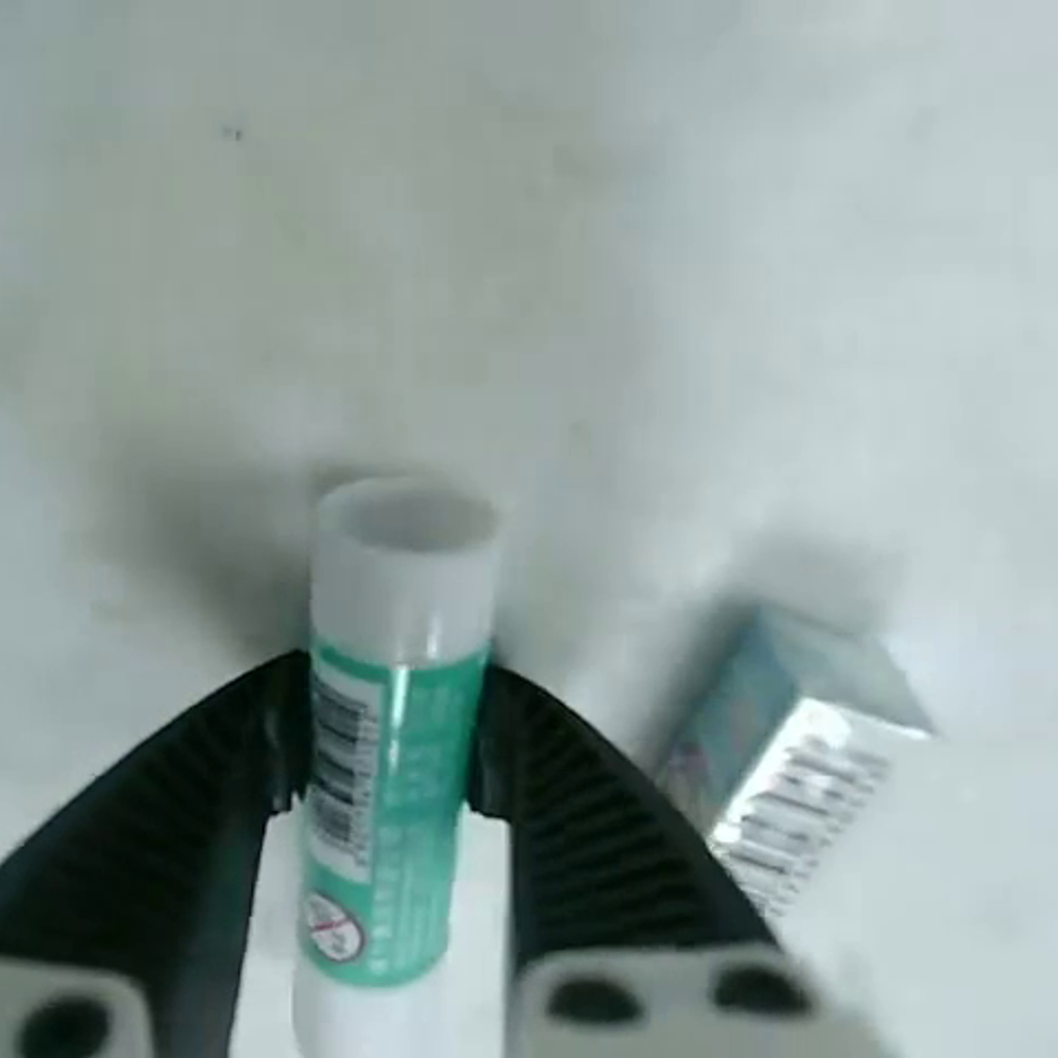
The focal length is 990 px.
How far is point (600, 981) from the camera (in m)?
0.08
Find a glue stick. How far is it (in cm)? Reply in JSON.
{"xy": [391, 638], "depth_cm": 10.0}
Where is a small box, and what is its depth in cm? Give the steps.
Location: (796, 750)
Endpoints: (706, 688), (858, 812)
Size in the image = √((858 − 706)² + (812 − 688)²) = 196 px
Real size ≈ 2.1 cm
Distance from the camera = focal length × real size / size in the image = 990 × 2.1 / 196 = 10.6 cm
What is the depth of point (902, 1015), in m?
0.14
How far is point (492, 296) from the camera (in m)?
0.10
